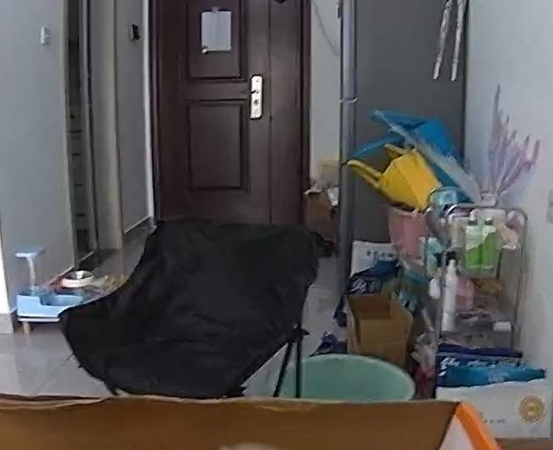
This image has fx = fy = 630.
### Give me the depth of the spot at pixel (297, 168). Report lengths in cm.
455.3 cm

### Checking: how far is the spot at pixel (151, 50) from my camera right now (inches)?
176.3 in

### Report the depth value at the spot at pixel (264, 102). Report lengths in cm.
449.2 cm

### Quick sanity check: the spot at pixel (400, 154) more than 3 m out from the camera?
no

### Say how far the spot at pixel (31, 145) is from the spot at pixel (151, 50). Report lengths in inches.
74.6 in

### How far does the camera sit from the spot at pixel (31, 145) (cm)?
283.1 cm

